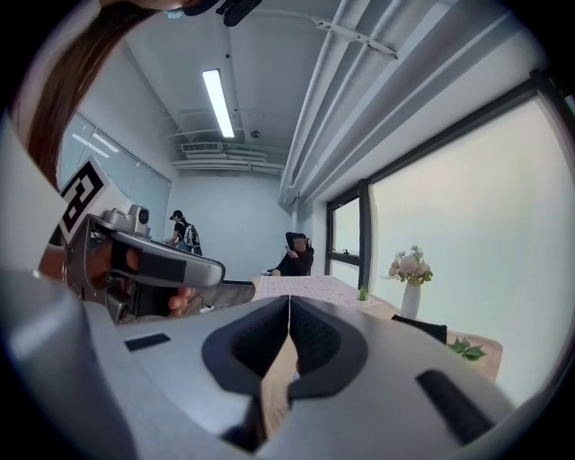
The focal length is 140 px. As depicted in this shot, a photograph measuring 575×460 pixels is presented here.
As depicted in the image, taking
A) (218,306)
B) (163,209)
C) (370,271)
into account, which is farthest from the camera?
(163,209)

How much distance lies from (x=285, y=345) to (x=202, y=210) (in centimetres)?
347.5

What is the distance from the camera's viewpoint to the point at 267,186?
3267mm

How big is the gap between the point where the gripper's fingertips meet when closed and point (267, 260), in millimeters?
3133

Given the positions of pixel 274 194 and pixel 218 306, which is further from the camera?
pixel 274 194

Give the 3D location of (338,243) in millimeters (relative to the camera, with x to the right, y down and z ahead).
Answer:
(771, 227, 2101)

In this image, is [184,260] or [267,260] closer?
[184,260]

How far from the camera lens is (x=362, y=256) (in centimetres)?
132.5

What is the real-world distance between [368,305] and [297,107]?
108.79 inches

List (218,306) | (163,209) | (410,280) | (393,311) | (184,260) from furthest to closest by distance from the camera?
1. (163,209)
2. (218,306)
3. (393,311)
4. (410,280)
5. (184,260)

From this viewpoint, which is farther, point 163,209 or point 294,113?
point 163,209

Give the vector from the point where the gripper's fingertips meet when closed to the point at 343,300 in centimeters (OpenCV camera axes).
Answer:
(33.5, 37.9, 64.1)

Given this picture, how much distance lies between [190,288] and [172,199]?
3.988 metres

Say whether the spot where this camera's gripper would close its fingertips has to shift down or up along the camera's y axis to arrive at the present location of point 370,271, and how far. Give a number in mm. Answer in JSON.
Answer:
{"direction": "down", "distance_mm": 388}

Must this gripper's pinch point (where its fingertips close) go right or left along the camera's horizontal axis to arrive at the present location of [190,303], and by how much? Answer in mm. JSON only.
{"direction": "left", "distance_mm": 1626}

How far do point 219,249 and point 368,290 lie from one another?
119.75 inches

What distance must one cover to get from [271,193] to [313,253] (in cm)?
188.6

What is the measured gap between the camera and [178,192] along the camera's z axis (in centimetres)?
291.0

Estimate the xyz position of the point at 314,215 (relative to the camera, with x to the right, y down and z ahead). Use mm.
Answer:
(428, -249, 2299)

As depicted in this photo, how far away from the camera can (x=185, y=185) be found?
2.966 metres

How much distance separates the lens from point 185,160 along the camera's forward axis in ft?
8.419

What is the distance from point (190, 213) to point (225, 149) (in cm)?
174.5

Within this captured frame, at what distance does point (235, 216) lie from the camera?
3.099 meters

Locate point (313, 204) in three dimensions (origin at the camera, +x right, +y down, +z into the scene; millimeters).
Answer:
(404, -441, 2330)

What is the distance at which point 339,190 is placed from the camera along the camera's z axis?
1762mm

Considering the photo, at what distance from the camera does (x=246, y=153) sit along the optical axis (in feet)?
9.104

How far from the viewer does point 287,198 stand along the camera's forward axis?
287.3cm
